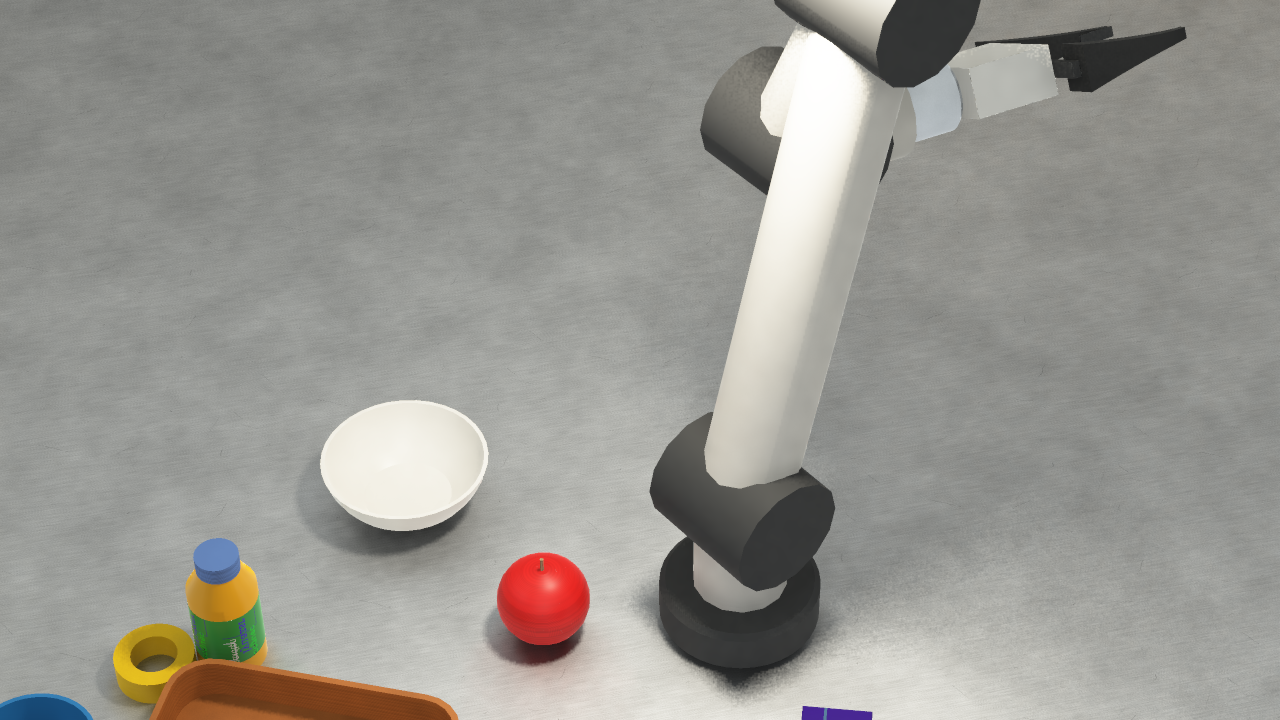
Tell which is farther away: pixel (747, 195) or pixel (1037, 79). -> Pixel (747, 195).
The bowl @ (404, 464) closer than 0.9 meters to the lens? -> No.
Tell me the distance from the viewpoint to pixel (555, 640). -> Approx. 1.83 meters.
Estimate how far from the lens the bottle @ (225, 605) is. -> Approx. 1.79 meters.
Quick one: depth of pixel (307, 711)? -> Approx. 1.81 meters.
What's the depth of pixel (90, 566) in this frame? -> Approx. 1.91 meters.
From the camera, how far is pixel (688, 427)? -> Approx. 1.79 meters.
